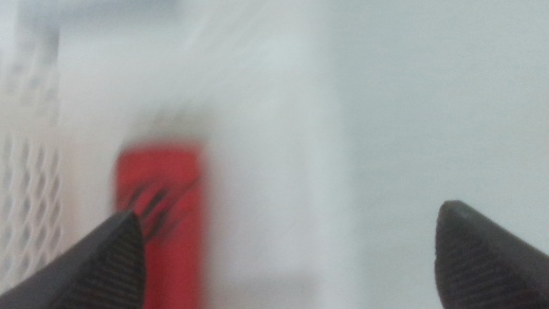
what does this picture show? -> a blurry view between two dark gripper fingers of a red object with dark markings and some pale surfaces around it.
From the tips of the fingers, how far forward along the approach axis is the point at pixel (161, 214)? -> Roughly 0.14 m
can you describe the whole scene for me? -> it's a very blurry close-up with a bright red object with dark marks on it at the lower left, against something whitish. a pale surface with small holes or slots runs along the left edge, and the right side is mostly a plain light grey-blue area. two dark gripper fingertips poke in at the bottom corners.
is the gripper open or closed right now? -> it's open
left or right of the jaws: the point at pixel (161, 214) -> Left
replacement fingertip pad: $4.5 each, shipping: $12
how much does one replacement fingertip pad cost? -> one replacement fingertip pad costs $4.5.
